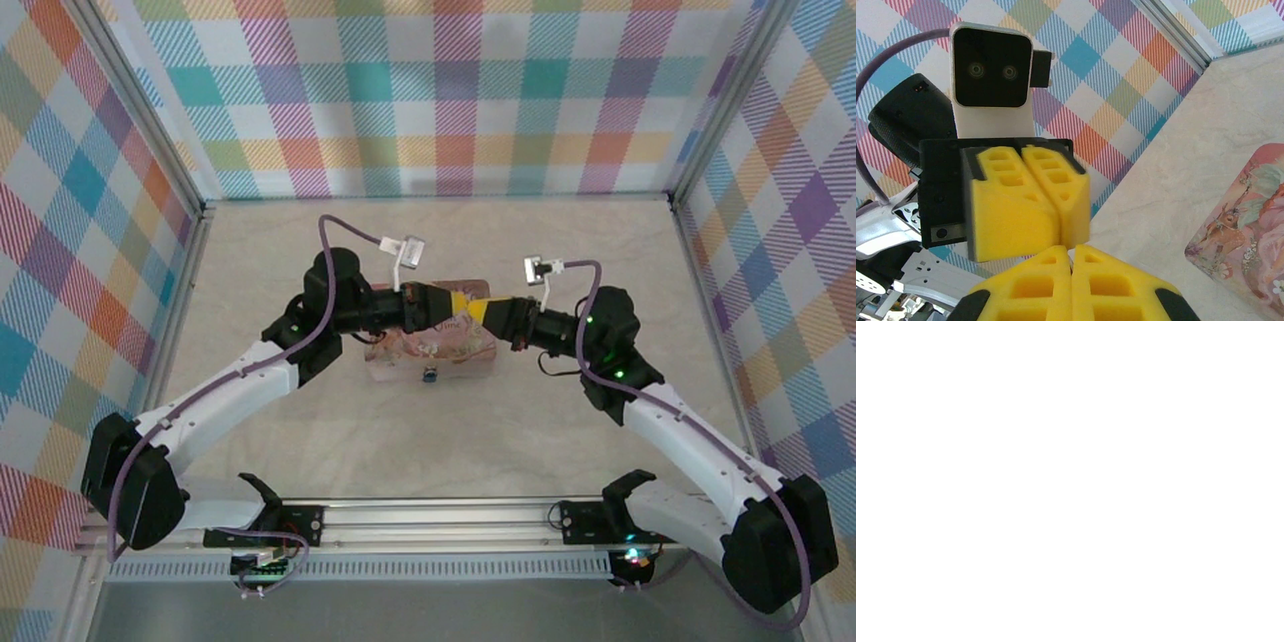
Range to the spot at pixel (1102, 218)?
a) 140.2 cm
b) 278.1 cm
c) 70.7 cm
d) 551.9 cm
c)

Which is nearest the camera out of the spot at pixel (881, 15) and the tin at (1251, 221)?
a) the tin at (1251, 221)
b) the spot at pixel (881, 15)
a)

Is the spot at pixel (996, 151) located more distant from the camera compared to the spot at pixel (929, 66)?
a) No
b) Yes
a)

